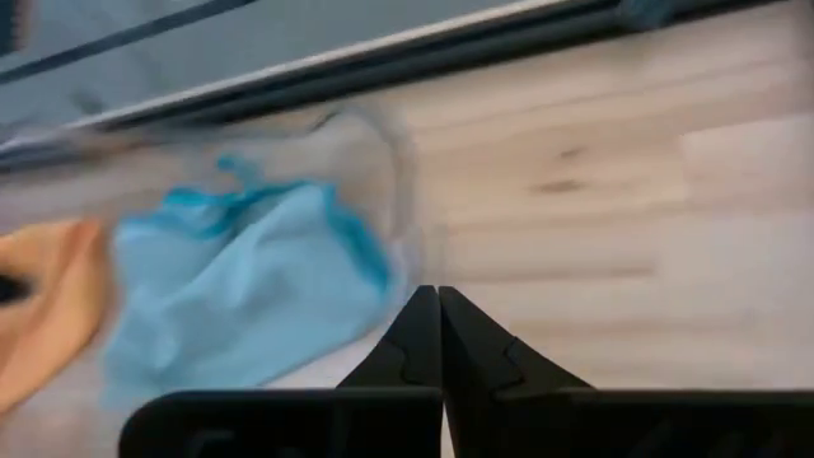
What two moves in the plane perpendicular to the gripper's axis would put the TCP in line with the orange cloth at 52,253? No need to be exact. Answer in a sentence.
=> The alignment correction needed for the orange cloth at 52,253 in the gripper frame is 30 centimeters to the left and 8 centimeters down.
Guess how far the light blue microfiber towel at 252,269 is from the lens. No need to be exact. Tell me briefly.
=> 24 centimeters, roughly.
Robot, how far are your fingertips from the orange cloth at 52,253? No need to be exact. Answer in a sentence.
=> That's about 38 centimeters.
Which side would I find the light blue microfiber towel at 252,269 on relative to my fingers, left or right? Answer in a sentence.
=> I'd say left.
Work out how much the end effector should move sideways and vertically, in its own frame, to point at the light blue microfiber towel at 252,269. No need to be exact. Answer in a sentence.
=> Go 10 centimeters to the left and 5 centimeters down.
